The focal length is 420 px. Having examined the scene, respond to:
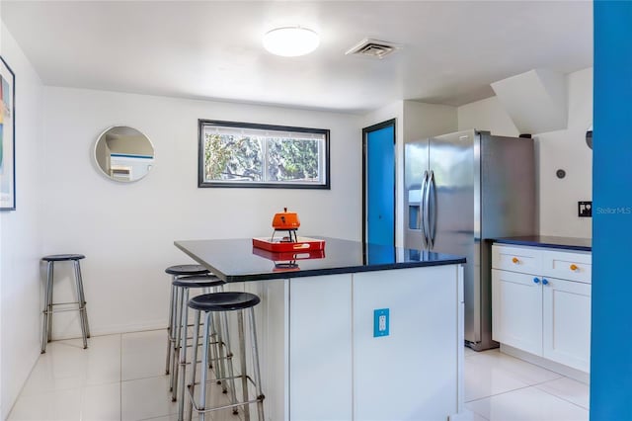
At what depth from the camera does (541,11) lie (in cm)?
243

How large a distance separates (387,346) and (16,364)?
240 centimetres

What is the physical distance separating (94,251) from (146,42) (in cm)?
218

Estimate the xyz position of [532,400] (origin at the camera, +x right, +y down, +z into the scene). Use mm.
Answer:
(1354, 1187, 2607)

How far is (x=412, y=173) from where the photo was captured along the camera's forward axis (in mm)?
4242

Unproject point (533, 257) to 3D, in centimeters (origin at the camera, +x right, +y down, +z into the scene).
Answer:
(166, 36, 318)

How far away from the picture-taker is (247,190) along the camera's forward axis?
15.3 ft

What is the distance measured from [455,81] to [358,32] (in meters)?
1.48

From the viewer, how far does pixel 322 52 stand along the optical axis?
10.1 feet

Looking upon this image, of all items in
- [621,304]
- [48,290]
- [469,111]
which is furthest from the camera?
[469,111]

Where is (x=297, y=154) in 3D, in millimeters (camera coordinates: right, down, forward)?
(-218, -667, 4992)

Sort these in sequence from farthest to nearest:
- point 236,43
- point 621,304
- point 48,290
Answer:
point 48,290 > point 236,43 > point 621,304

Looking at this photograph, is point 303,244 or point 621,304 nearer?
point 621,304

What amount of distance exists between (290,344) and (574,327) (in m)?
2.18

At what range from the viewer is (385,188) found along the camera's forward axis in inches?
193

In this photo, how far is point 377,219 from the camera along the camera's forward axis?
5074 mm

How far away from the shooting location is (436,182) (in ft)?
12.8

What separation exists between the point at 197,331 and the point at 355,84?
260 centimetres

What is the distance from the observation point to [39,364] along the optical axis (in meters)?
3.27

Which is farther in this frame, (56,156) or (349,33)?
(56,156)

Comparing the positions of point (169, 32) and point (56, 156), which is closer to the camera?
point (169, 32)

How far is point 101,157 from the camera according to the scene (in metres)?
4.05

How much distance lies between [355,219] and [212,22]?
3164 millimetres
